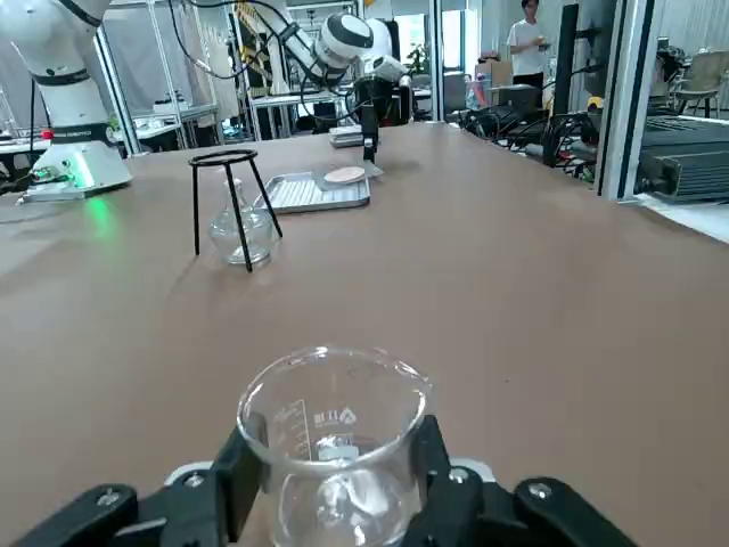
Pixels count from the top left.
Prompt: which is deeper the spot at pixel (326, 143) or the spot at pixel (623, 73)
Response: The spot at pixel (326, 143).

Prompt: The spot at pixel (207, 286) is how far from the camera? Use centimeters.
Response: About 48.8 centimeters.

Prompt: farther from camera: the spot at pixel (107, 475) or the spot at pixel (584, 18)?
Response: The spot at pixel (584, 18).

